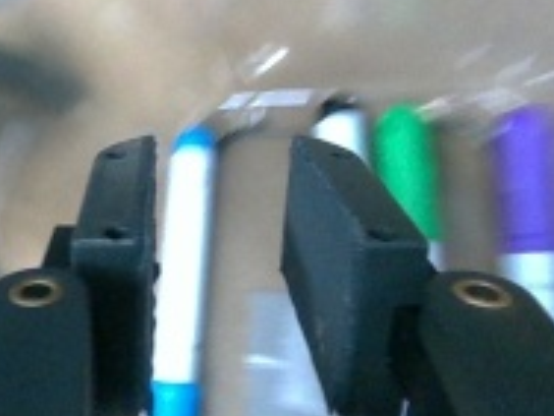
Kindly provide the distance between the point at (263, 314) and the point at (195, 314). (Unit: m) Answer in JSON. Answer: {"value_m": 0.024}
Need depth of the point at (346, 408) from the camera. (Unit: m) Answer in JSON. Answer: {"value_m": 0.084}
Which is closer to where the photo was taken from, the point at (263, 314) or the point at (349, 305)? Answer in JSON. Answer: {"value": "point at (349, 305)"}
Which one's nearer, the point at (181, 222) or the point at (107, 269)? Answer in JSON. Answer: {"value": "point at (107, 269)"}
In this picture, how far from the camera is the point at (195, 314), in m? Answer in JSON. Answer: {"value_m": 0.226}
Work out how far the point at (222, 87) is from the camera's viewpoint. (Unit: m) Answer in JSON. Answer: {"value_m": 0.258}
